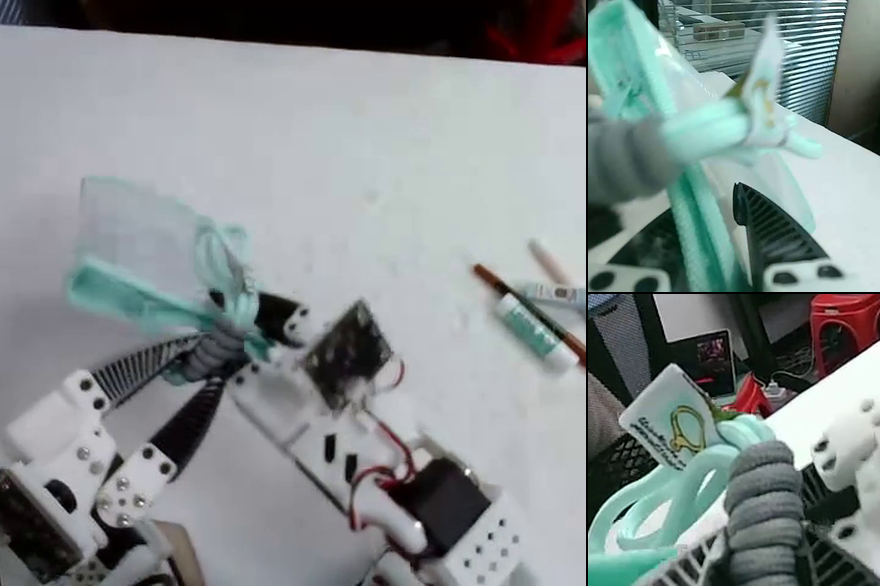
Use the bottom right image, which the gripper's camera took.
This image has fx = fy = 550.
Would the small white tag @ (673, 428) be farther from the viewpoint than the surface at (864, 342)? No.
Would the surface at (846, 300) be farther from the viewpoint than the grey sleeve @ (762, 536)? Yes.
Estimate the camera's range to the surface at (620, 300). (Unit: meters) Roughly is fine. Its depth is about 0.82 m.
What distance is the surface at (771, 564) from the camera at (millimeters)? I'd estimate 110 mm.
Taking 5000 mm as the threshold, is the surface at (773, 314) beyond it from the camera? No.
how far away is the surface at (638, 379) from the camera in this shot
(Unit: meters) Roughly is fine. That's 0.89 m.
